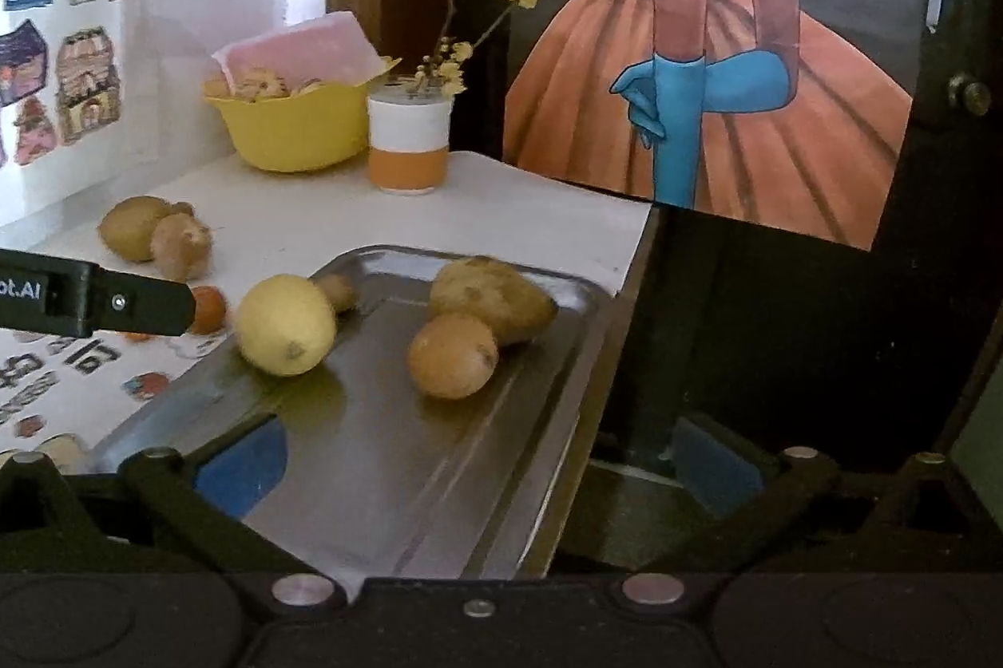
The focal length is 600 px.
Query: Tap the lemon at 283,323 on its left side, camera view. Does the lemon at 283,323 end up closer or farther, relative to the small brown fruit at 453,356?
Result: closer
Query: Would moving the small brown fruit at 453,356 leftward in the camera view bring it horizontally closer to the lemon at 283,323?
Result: yes
